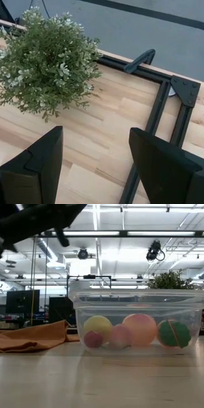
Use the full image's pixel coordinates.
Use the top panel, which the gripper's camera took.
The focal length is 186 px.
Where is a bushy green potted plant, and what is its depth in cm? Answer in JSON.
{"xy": [45, 62], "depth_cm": 27.6}
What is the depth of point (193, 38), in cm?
141.0
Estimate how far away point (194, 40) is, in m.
1.40
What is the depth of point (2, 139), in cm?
44.4
